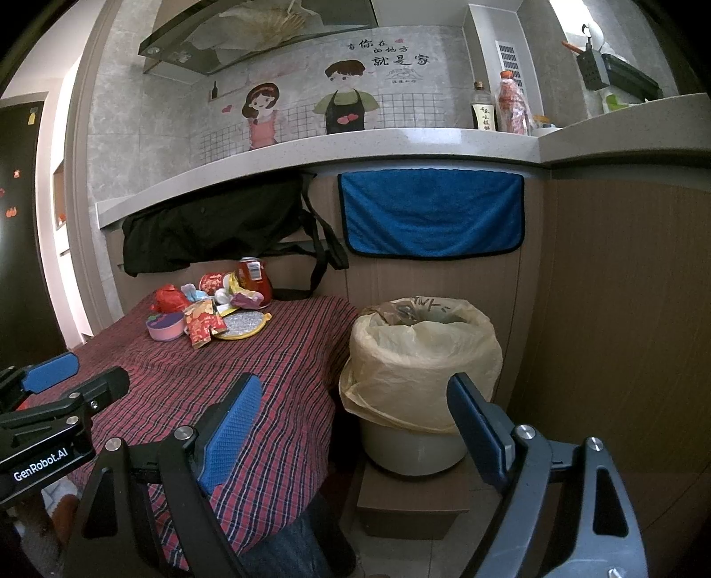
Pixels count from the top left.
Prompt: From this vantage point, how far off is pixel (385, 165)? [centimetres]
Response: 47.2 cm

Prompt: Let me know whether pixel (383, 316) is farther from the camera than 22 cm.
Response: yes

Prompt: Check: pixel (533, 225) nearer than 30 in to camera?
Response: yes

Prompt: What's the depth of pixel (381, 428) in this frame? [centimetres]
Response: 40.5 cm

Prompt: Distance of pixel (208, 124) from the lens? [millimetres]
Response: 1014 mm

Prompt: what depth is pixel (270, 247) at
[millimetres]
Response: 570 mm

